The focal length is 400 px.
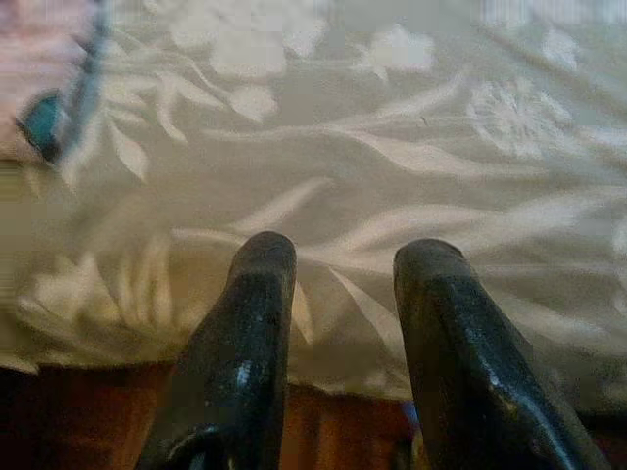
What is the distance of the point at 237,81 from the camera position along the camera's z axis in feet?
0.853

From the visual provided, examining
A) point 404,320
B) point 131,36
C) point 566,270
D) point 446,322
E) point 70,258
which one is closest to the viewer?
point 446,322

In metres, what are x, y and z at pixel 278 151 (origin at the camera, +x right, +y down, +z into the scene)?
(-0.023, -0.052, 0.238)

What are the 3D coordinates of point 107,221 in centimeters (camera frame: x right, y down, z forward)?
(-12.4, -0.9, 23.1)

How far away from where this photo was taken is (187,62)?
0.268m

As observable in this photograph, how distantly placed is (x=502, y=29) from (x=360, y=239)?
0.608 ft

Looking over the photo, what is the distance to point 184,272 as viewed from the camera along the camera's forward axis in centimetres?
22.2

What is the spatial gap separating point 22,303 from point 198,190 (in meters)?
0.128

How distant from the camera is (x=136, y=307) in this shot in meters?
0.229

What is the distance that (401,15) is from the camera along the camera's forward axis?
0.278 metres

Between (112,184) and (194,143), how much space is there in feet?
0.180

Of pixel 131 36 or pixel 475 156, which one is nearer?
pixel 475 156

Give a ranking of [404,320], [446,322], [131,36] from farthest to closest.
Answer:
[131,36]
[404,320]
[446,322]

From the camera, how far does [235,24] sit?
280 mm

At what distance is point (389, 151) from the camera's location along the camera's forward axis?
23.5 centimetres

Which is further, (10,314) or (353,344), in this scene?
(10,314)

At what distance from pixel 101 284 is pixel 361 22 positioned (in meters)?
0.244

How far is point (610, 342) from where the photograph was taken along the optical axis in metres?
0.208

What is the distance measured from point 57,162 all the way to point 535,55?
316 millimetres

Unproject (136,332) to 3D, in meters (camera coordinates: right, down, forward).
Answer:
(-0.108, 0.057, 0.234)

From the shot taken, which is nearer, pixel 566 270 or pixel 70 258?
pixel 566 270

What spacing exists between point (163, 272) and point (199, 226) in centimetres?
3.3

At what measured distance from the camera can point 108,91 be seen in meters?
0.260
